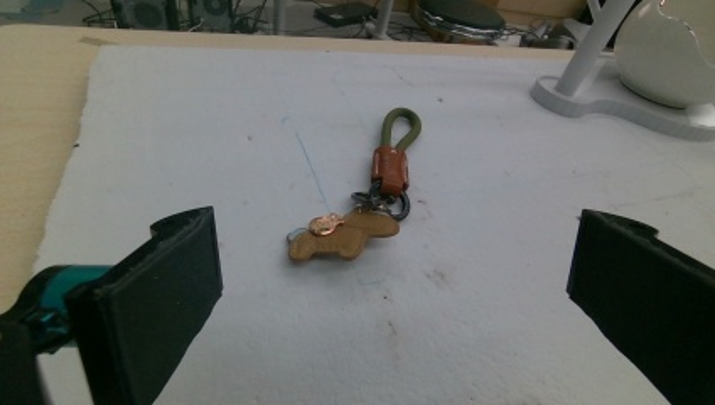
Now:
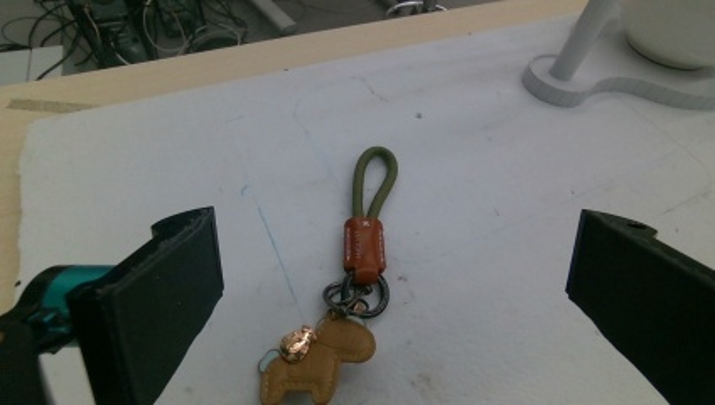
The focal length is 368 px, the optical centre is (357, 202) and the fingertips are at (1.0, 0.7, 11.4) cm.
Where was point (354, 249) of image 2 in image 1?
[382, 166]
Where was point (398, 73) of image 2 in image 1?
[424, 70]
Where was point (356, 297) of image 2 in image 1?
[381, 201]
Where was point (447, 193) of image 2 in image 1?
[464, 152]
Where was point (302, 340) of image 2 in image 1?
[330, 222]
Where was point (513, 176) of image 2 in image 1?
[522, 152]
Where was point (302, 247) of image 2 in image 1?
[333, 165]
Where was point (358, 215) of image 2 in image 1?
[386, 145]
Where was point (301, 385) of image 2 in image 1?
[328, 248]
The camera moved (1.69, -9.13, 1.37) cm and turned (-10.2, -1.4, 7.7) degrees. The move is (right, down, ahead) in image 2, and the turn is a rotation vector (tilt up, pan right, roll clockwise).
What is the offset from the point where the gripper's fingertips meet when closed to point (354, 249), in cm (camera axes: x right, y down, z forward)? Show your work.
Same point in image 1: (382, 166)
Lens distortion: small
Without the rotation = (382, 166) rotated by (10.2, 1.4, -7.7) degrees = (382, 94)
Parallax in y = 94 - 249 = -155 px
Pixels from centre = 94 - 202 = -108 px
Depth = (focal length · move down - pixels from centre · move ahead) / parallax = (368 · (-9.13) - (-108) · 1.37) / (-155) = (-3359.84 - (-147.96)) / (-155) = -3211.88 / (-155) = 20.7 cm
Right of the camera = (x - centre x) · depth / focal length = (354 - 357) · 20.7 / 368 = -0.2 cm
Down from the camera = (y - centre y) · depth / focal length = (249 - 202) · 20.7 / 368 = 2.6 cm
Offset = (right, down, depth) - fingertips = (-0.2, 2.6, 20.7) - (1.0, 0.7, 11.4) = (-1.2, 1.9, 9.3) cm
Would closing now pinch that exact spot? no
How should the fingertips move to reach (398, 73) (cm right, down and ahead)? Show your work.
Same point in image 1: (424, 70)
Lens distortion: small
Without the rotation = (424, 70) rotated by (10.2, 1.4, -7.7) degrees = (415, -20)
Parallax in y = -20 - 73 = -93 px
Pixels from centre = -20 - 202 = -222 px
Depth = (focal length · move down - pixels from centre · move ahead) / parallax = (368 · (-9.13) - (-222) · 1.37) / (-93) = (-3359.84 - (-304.14)) / (-93) = -3055.7 / (-93) = 32.9 cm
Right of the camera = (x - centre x) · depth / focal length = (398 - 357) · 32.9 / 368 = 3.7 cm
Down from the camera = (y - centre y) · depth / focal length = (73 - 202) · 32.9 / 368 = -11.5 cm
Offset = (right, down, depth) - fingertips = (3.7, -11.5, 32.9) - (1.0, 0.7, 11.4) = (2.7, -12.2, 21.5) cm
Would closing now pinch that exact spot? no
